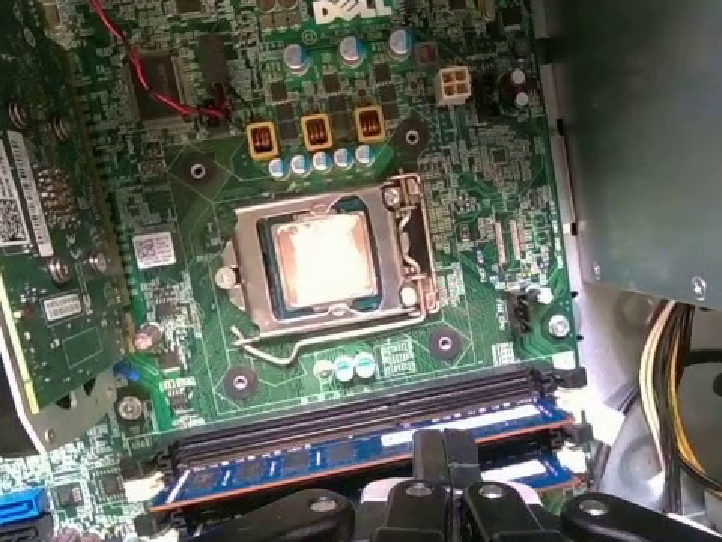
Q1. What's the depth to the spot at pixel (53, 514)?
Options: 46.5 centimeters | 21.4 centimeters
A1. 21.4 centimeters

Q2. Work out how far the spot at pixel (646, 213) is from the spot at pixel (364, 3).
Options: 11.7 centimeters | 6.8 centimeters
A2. 11.7 centimeters

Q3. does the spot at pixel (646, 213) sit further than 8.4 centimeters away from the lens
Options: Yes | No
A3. Yes

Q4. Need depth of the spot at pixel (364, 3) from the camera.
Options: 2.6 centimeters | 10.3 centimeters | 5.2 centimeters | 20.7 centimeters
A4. 20.7 centimeters

